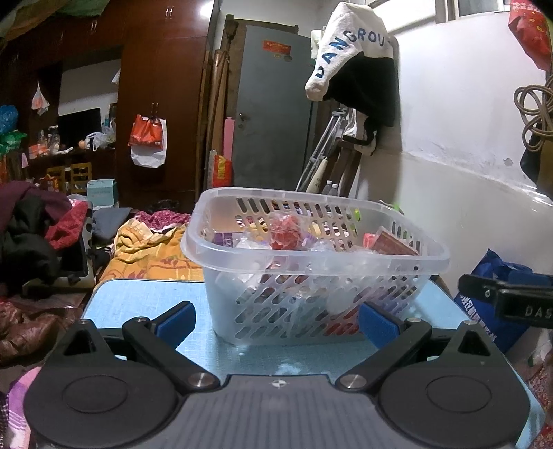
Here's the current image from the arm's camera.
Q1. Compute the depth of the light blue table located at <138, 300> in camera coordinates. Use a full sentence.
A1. The camera's distance to the light blue table located at <138, 300> comes out to 30.4 cm.

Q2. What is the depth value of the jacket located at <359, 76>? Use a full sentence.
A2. The distance between the lens and the jacket located at <359, 76> is 96.4 cm.

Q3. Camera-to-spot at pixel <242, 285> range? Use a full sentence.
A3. The range from the camera to the spot at pixel <242, 285> is 22.4 cm.

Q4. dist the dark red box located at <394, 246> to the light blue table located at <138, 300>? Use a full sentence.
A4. The straight-line distance between the dark red box located at <394, 246> and the light blue table located at <138, 300> is 34.2 cm.

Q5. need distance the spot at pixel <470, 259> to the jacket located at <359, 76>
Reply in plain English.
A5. Straight-line distance, the spot at pixel <470, 259> to the jacket located at <359, 76>: 92.2 cm.

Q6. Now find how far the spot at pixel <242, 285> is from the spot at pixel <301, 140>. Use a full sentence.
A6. The distance of the spot at pixel <301, 140> from the spot at pixel <242, 285> is about 257.8 cm.

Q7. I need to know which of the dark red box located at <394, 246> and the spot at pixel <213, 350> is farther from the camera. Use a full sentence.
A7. Measured from the camera, the farther of the dark red box located at <394, 246> and the spot at pixel <213, 350> is the dark red box located at <394, 246>.

